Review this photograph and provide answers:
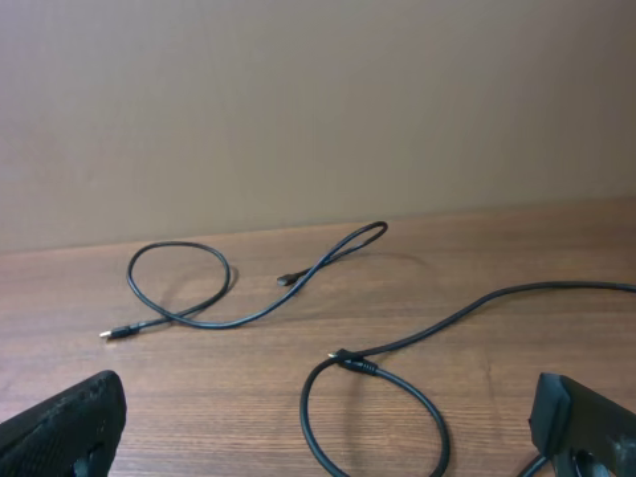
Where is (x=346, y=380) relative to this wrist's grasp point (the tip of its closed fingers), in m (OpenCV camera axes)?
(0.020, 0.082, 0.256)

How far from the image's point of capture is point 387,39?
52.3cm

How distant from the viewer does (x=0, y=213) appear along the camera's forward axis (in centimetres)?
72.3

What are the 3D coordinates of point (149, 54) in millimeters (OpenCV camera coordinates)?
(-222, -242, 572)

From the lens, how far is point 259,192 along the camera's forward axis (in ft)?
2.11

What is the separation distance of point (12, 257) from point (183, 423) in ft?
1.87

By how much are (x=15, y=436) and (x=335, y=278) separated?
439 mm

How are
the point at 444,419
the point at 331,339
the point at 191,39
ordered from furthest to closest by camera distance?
the point at 191,39 > the point at 331,339 > the point at 444,419

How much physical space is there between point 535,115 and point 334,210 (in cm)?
29.8

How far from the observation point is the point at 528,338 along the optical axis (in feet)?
1.18

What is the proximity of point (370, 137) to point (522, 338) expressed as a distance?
0.33m

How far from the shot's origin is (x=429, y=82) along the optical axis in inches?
21.20

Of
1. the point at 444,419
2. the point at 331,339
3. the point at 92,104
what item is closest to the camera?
the point at 444,419

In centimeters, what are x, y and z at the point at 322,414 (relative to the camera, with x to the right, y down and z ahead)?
(0.4, 13.3, 32.4)

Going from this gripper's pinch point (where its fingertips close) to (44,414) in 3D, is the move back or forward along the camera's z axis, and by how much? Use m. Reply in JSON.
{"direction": "back", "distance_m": 0.023}

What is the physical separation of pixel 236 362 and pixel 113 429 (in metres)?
0.31

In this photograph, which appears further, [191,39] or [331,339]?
[191,39]

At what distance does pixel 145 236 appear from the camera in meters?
0.71

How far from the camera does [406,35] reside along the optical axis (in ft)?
1.70

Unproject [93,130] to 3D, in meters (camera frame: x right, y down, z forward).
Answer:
(-0.325, -0.157, 0.633)

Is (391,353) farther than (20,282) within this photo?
No

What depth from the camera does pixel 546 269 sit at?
0.44 m

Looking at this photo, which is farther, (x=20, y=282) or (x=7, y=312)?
(x=20, y=282)

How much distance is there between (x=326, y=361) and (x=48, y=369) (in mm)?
285

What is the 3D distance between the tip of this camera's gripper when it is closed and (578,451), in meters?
0.05

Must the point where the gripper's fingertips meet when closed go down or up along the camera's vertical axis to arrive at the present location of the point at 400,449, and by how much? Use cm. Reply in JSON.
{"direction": "down", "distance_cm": 10.8}

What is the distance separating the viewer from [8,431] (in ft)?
0.22
